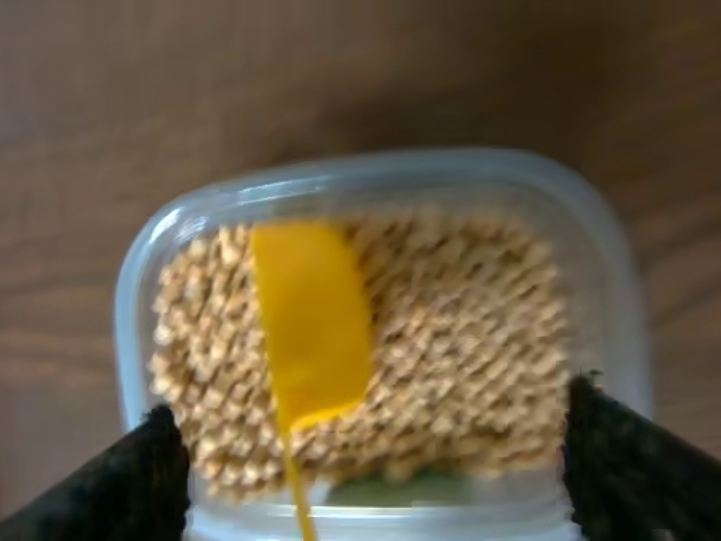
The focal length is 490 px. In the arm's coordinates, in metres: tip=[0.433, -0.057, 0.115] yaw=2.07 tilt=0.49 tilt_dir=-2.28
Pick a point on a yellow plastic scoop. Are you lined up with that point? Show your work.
Yellow plastic scoop: pixel (314, 325)
Spot straight below the gripper: (401, 374)
Error right in the picture ≈ -0.024 m
Error up in the picture ≈ 0.019 m
Picture right, in the arm's axes = (cos(yaw), sin(yaw)) = (cos(2.07), sin(2.07)) = (-0.479, 0.878)
Picture up, in the arm's axes = (-sin(yaw), cos(yaw)) = (-0.878, -0.479)
Move = error right * picture right + error up * picture up = -0.024 * (-0.479, 0.878) + 0.019 * (-0.878, -0.479) = (-0.005, -0.030) m
Goal = tip + move = (0.433, -0.057) + (-0.005, -0.030) = (0.428, -0.087) m
Distance to move = sqrt((-0.005)^2 + (-0.030)^2) = 0.030 m
Lined up (within 0.02 m)? 0.030 >= 0.02, so no
